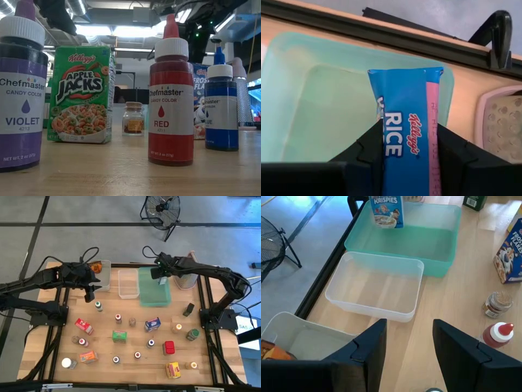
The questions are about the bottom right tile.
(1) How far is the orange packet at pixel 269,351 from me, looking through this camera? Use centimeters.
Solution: I'd estimate 28.1 centimeters.
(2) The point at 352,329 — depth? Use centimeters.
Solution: The point at 352,329 sits about 38.2 centimeters away.
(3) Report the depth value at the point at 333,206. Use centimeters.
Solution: Looks like 205.1 centimeters.
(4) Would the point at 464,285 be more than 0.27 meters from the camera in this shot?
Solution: Yes
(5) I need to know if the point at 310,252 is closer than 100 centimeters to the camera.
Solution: No
